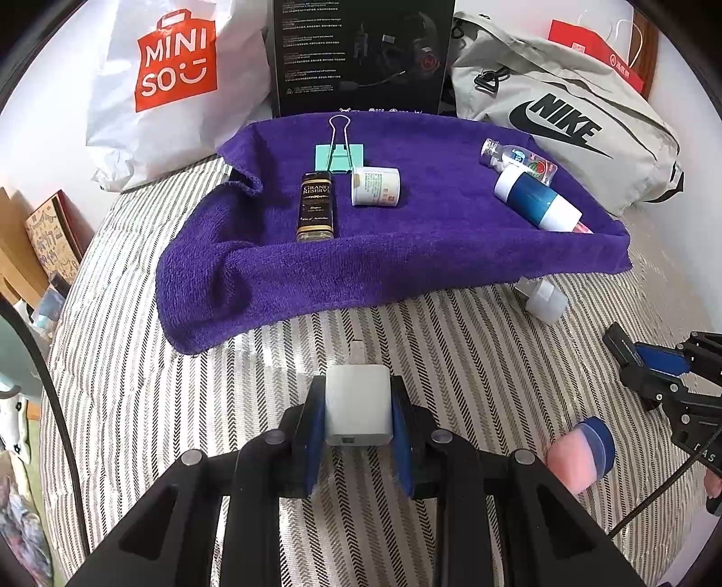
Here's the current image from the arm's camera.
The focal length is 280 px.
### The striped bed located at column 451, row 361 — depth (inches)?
5.3

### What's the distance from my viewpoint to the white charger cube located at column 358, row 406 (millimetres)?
99

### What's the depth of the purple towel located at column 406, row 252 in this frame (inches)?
5.0

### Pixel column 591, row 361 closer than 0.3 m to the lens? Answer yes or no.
Yes.

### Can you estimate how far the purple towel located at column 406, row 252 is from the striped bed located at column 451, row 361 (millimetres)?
59

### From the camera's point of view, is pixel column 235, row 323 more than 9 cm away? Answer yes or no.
Yes.

